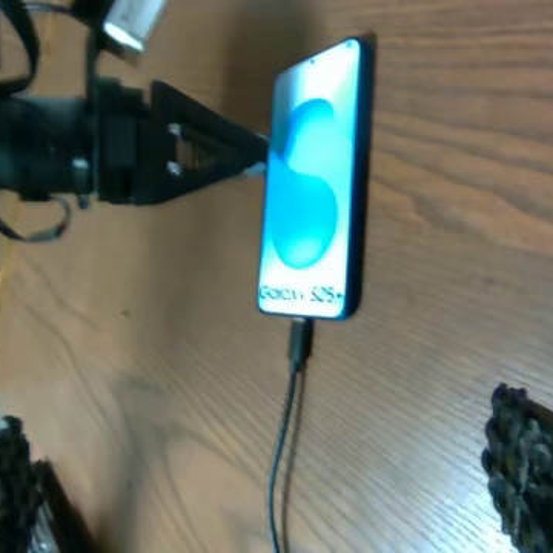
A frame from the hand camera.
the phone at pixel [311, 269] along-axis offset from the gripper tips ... 18.6 cm.
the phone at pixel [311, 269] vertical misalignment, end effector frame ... Down by 4.3 cm.
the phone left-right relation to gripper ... Right.
